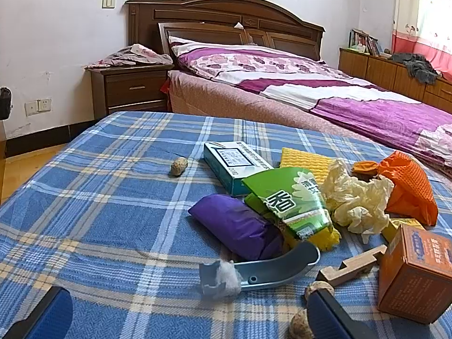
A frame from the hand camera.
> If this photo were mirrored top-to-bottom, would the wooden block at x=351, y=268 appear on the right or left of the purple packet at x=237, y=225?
right
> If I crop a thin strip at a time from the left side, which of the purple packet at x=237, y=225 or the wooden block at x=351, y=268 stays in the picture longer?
the wooden block
